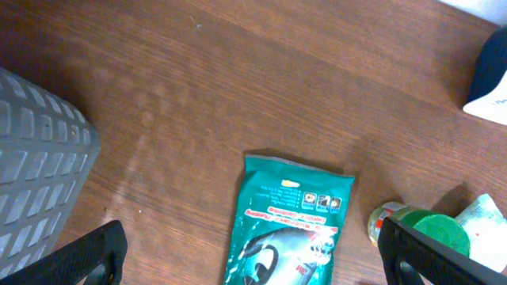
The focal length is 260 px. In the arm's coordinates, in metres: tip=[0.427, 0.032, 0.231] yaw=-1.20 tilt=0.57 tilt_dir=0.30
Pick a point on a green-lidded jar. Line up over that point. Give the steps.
Green-lidded jar: at (432, 222)
Spot straight below the gripper: (244, 189)
Offset right in the picture ≈ 0.188 m
Offset up in the picture ≈ -0.027 m
Picture right, in the arm's axes = (cos(yaw), sin(yaw)) = (cos(-1.20), sin(-1.20)) = (0.362, -0.932)
Picture up, in the arm's axes = (-sin(yaw), cos(yaw)) = (0.932, 0.362)
Move = offset right × picture right + offset up × picture up = 0.188 × (0.362, -0.932) + (-0.027) × (0.932, 0.362) = (0.043, -0.185) m
Target = tip + move = (0.427, 0.032) + (0.043, -0.185) = (0.470, -0.153) m
Distance to move = √(0.043² + (-0.185)²) = 0.190 m
Already lined up (within 0.02 m)? 0.190 ≥ 0.02, so no
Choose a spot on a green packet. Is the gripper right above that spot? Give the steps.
Green packet: at (295, 195)
Spot straight below the gripper: (244, 189)
Offset right in the picture ≈ 0.062 m
Offset up in the picture ≈ -0.005 m
Picture right, in the arm's axes = (cos(yaw), sin(yaw)) = (cos(-1.20), sin(-1.20)) = (0.362, -0.932)
Picture up, in the arm's axes = (-sin(yaw), cos(yaw)) = (0.932, 0.362)
Move = offset right × picture right + offset up × picture up = 0.062 × (0.362, -0.932) + (-0.005) × (0.932, 0.362) = (0.018, -0.060) m
Target = tip + move = (0.427, 0.032) + (0.018, -0.060) = (0.445, -0.028) m
Distance to move = √(0.018² + (-0.060)²) = 0.063 m
Lined up (within 0.02 m)? 0.063 ≥ 0.02, so no
